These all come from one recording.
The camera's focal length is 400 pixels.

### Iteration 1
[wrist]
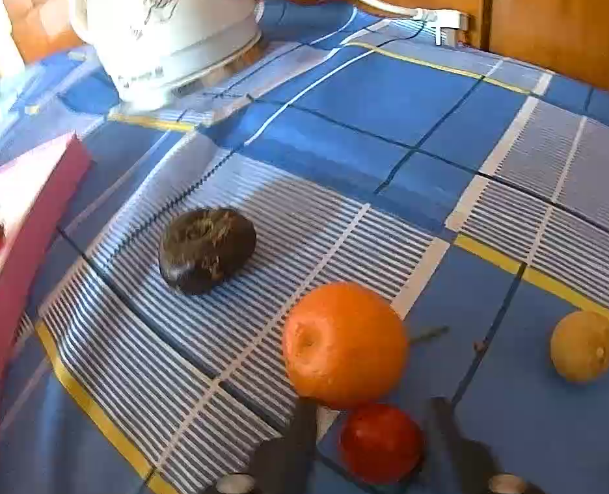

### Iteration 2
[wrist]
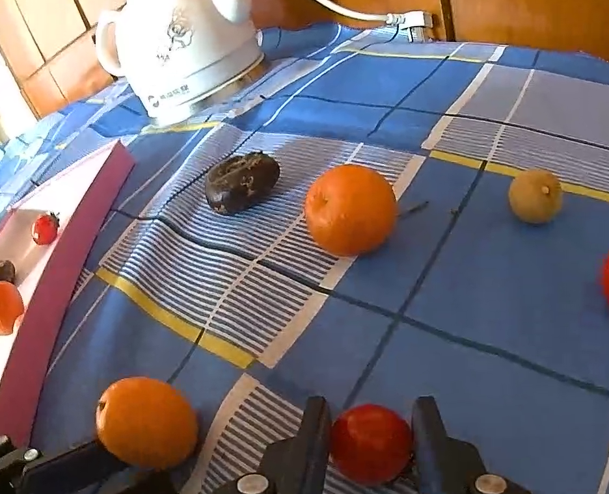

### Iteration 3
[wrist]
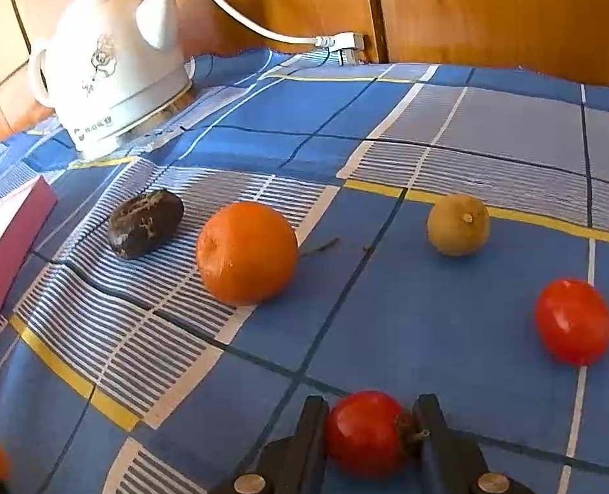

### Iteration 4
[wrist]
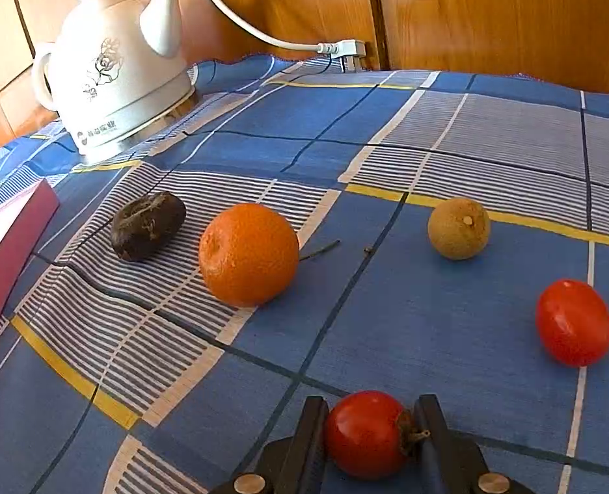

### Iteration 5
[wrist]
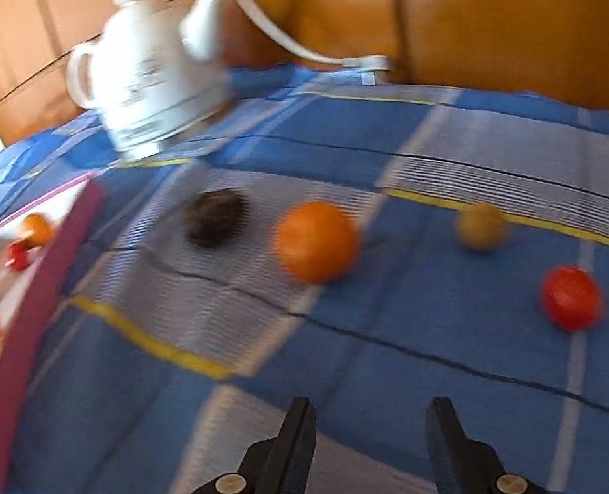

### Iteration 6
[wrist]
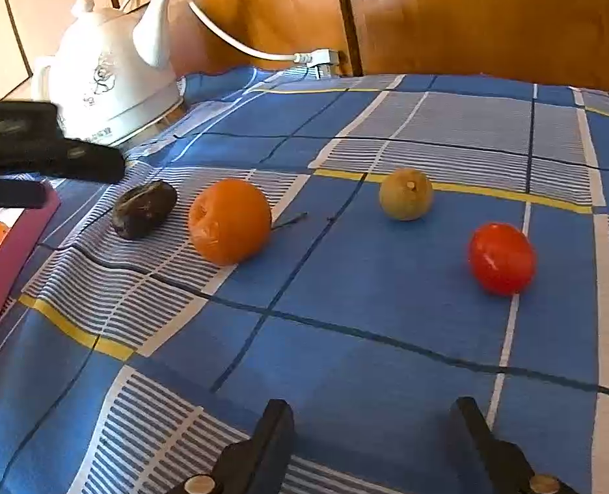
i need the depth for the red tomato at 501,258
Estimated at 5.4 inches.

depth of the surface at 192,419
The camera is 5.0 inches from the surface at 192,419.

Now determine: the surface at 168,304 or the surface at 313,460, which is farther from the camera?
That would be the surface at 168,304.

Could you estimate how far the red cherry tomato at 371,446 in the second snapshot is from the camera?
About 4.0 inches from the camera.

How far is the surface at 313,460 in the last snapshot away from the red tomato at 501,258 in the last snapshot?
Straight line: 3.9 inches.

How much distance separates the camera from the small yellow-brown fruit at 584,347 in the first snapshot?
Approximately 4.3 inches.

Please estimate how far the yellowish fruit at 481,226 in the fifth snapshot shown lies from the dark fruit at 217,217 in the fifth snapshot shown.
My estimate is 5.8 inches.

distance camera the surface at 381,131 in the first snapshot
It's roughly 8.9 inches from the lens.

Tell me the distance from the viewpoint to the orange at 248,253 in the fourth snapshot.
I'd say 5.8 inches.

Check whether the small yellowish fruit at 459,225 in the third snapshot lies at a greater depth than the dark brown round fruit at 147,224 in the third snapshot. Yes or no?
no

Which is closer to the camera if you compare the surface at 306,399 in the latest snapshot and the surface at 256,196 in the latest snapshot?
It's the surface at 306,399 in the latest snapshot.

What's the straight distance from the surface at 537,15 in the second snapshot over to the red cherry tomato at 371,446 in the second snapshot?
Around 16.2 inches, point to point.

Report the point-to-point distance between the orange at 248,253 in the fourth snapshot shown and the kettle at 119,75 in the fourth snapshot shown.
11.6 inches or so.

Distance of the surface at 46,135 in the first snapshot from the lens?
The depth is 14.7 inches.

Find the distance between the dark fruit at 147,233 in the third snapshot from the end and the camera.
Around 7.6 inches.

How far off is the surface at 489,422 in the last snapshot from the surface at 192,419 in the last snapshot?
It comes to 4.0 inches.

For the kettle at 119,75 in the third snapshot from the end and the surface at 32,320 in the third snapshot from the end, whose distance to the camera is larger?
The kettle at 119,75 in the third snapshot from the end is the more distant one.

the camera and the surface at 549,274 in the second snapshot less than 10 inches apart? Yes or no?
yes

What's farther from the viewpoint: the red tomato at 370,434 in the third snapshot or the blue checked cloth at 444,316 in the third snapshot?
The blue checked cloth is more distant.

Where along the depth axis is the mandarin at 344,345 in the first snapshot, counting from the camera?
Maybe 4.5 inches.

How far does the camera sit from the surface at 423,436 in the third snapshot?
Roughly 3.5 inches from the viewpoint.

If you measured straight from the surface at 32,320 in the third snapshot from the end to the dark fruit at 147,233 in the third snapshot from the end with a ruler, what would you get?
roughly 3.6 inches

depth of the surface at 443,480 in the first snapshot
I'd estimate 2.9 inches.

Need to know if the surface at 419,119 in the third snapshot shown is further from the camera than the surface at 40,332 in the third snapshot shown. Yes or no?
yes

